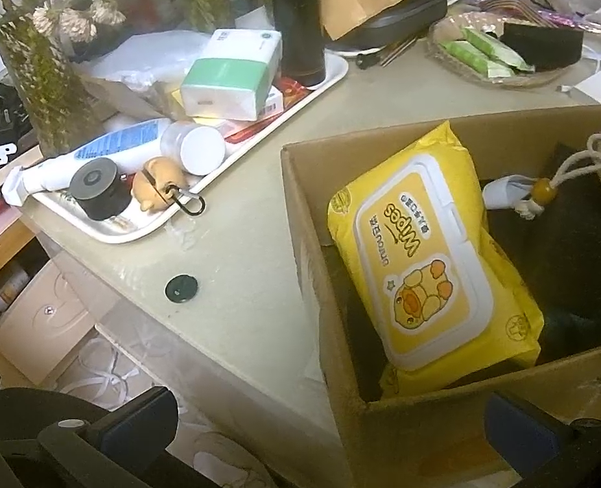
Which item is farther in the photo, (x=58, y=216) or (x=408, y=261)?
(x=58, y=216)

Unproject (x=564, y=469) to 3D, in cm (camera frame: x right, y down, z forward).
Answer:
(4.7, 3.9, 6.9)

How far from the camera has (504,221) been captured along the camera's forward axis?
0.783 ft

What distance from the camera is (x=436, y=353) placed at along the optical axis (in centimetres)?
19.4

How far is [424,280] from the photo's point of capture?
0.205 m

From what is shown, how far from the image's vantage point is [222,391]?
43.5cm

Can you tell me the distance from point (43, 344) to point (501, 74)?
890mm

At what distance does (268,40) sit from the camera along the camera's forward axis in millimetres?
564

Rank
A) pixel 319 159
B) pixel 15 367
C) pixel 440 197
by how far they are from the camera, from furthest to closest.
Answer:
pixel 15 367
pixel 319 159
pixel 440 197

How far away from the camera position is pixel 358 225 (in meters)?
0.250

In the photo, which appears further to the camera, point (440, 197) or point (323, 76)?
point (323, 76)

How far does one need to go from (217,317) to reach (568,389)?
298mm

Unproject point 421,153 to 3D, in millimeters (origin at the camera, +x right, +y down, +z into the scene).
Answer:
(59, -45, 230)

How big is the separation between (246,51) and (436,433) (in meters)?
0.501

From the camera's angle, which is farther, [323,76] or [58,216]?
[323,76]

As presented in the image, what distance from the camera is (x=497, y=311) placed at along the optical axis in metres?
0.180

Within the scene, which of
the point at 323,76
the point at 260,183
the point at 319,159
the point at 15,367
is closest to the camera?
the point at 319,159

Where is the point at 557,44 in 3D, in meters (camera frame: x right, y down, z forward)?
(0.375, -0.306, 0.599)

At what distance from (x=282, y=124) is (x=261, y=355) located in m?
0.320

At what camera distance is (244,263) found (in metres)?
0.442

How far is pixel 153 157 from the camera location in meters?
0.518

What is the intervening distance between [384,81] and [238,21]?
0.357m

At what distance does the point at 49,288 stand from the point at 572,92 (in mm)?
905
